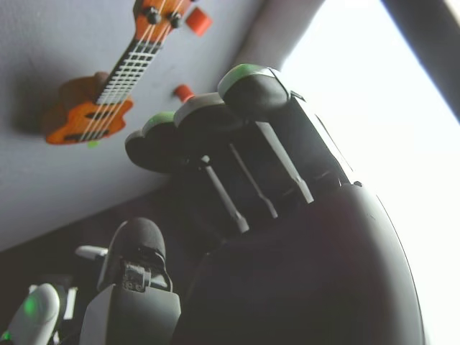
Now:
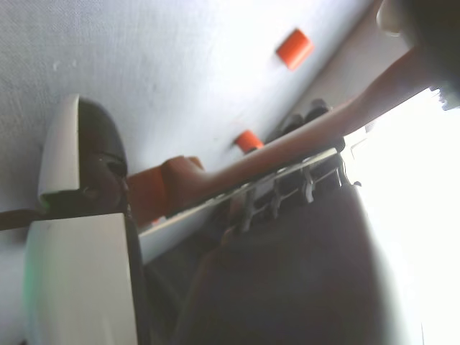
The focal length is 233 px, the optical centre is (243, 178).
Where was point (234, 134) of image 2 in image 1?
[173, 86]
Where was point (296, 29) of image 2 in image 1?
[196, 7]
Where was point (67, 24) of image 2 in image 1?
out of view
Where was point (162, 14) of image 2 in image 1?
out of view
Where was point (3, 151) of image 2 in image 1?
out of view
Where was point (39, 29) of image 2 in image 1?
out of view
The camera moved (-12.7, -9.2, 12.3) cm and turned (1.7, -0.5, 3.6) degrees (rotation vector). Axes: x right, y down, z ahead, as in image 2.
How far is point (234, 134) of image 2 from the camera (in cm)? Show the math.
Match in image 1: (173, 86)
Lens distortion: small
With the camera's turn undone = (173, 86) rotated by (-1.7, 0.5, -3.6) degrees = (171, 99)
Disparity in x = 171 - 234 = -63 px
Pixels from centre = 171 - 243 = -72 px
Depth = (focal length * move right - pixels from centre * move ahead) / disparity = (233 * (-12.7) - (-72) * 12.3) / (-63) = (-2959.1 - (-885.6)) / (-63) = -2073.5 / (-63) = 32.9 cm
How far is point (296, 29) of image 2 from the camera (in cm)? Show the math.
Match in image 1: (196, 7)
Lens distortion: small
With the camera's turn undone = (196, 7) rotated by (-1.7, 0.5, -3.6) degrees = (189, 21)
Disparity in x = 189 - 296 = -107 px
Pixels from centre = 189 - 243 = -54 px
Depth = (focal length * move right - pixels from centre * move ahead) / disparity = (233 * (-12.7) - (-54) * 12.3) / (-107) = (-2959.1 - (-664.2)) / (-107) = -2294.9 / (-107) = 21.4 cm
